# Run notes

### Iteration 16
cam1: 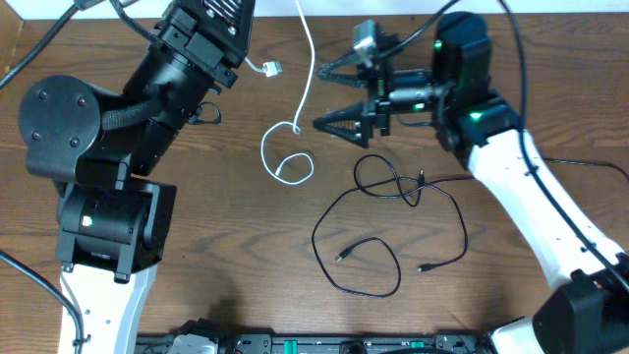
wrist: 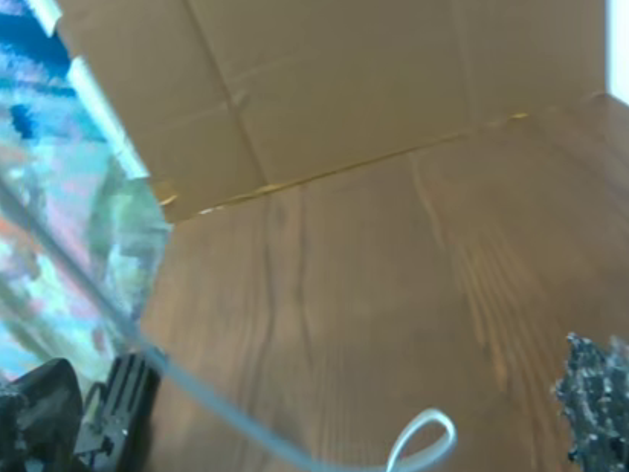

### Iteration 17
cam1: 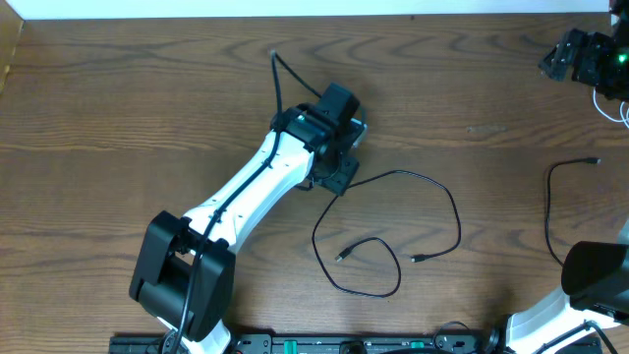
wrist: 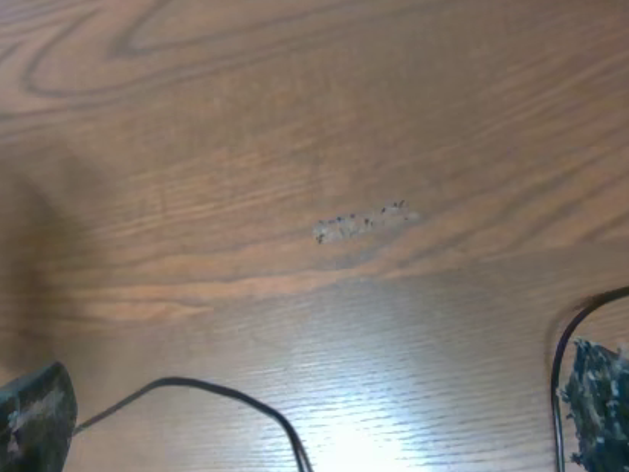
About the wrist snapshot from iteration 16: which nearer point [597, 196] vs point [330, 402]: Point [330, 402].
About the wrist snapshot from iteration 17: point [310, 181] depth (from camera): 39 cm.
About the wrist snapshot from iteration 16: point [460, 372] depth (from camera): 50 cm.
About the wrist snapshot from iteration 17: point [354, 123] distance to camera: 38 cm.
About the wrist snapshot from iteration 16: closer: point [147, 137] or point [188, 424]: Point [188, 424].
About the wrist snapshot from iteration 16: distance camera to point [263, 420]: 53 cm.
